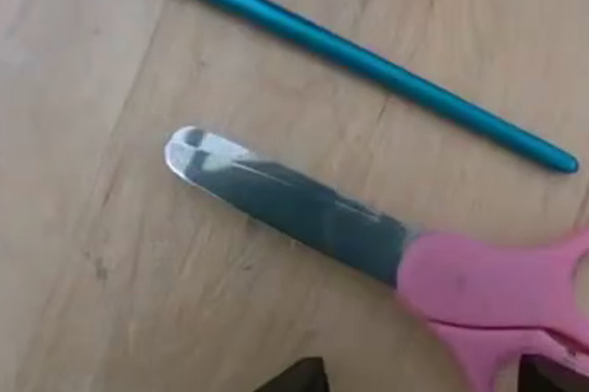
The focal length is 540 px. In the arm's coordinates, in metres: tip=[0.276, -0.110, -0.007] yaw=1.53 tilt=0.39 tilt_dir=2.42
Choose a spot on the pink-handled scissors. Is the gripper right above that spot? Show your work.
Pink-handled scissors: at (497, 282)
Where the gripper would land: (411, 369)
Offset right in the picture ≈ 0.015 m
Offset up in the picture ≈ 0.019 m
Picture right, in the arm's axes = (cos(yaw), sin(yaw)) = (cos(1.53), sin(1.53)) = (0.041, 0.999)
Picture up, in the arm's axes = (-sin(yaw), cos(yaw)) = (-0.999, 0.041)
Move = offset right × picture right + offset up × picture up = 0.015 × (0.041, 0.999) + 0.019 × (-0.999, 0.041) = (-0.018, 0.016) m
Target = tip + move = (0.276, -0.110) + (-0.018, 0.016) = (0.258, -0.094) m
Distance to move = √((-0.018)² + 0.016²) = 0.024 m
Lined up (within 0.02 m)? 0.024 ≥ 0.02, so no
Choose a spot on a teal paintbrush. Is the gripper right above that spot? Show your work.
Teal paintbrush: at (362, 64)
Where the gripper would land: (411, 369)
Offset right in the picture ≈ -0.010 m
Offset up in the picture ≈ 0.061 m
Picture right, in the arm's axes = (cos(yaw), sin(yaw)) = (cos(1.53), sin(1.53)) = (0.041, 0.999)
Picture up, in the arm's axes = (-sin(yaw), cos(yaw)) = (-0.999, 0.041)
Move = offset right × picture right + offset up × picture up = -0.010 × (0.041, 0.999) + 0.061 × (-0.999, 0.041) = (-0.061, -0.007) m
Target = tip + move = (0.276, -0.110) + (-0.061, -0.007) = (0.215, -0.117) m
Distance to move = √((-0.061)² + (-0.007)²) = 0.061 m
Lined up (within 0.02 m)? 0.061 ≥ 0.02, so no
